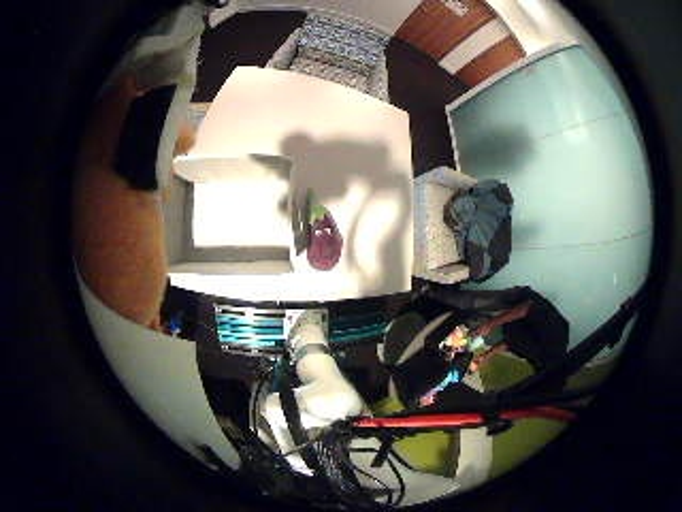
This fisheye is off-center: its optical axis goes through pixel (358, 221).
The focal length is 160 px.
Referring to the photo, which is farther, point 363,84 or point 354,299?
point 363,84

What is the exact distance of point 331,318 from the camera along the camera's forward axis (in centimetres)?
47.3

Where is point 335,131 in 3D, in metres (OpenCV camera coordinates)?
(-0.092, -0.303, 0.517)

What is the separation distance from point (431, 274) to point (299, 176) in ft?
3.383

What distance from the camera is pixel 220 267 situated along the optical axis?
264 mm

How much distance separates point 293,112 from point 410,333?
2.010 meters

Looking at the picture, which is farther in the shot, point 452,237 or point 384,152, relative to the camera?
point 452,237

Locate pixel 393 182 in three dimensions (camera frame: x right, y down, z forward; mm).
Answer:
(120, -132, 590)

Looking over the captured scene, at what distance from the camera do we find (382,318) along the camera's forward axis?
54.8cm

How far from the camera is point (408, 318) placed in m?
1.429

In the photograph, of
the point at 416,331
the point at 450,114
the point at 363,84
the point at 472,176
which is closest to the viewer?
the point at 363,84

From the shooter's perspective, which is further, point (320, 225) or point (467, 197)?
point (467, 197)

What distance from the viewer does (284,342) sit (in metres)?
0.394

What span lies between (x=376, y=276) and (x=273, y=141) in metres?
0.543

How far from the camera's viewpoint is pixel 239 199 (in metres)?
0.361

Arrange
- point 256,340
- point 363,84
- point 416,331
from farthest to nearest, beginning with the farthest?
point 416,331 > point 363,84 > point 256,340

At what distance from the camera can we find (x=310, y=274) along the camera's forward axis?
42.9 centimetres

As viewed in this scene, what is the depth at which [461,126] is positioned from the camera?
80.91 inches

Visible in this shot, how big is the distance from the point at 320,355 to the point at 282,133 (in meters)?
0.623

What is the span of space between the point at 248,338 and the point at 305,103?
2.680 feet

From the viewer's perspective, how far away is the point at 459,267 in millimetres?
1038

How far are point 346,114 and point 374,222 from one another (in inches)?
16.76

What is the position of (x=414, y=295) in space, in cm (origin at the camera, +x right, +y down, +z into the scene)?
(55.0, 81.2, 150.9)
